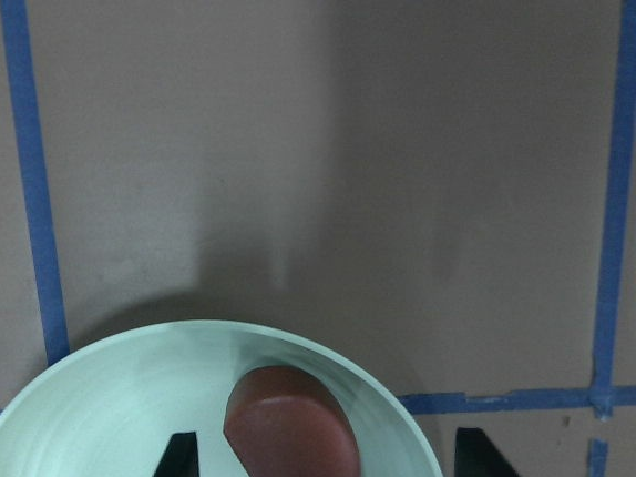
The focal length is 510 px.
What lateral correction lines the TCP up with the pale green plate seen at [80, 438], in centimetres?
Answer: 10.0 cm to the left.
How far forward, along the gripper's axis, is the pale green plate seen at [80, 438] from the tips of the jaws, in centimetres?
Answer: 5.6 cm.
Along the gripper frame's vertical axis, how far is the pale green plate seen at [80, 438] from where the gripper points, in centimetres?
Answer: 2.2 cm down.
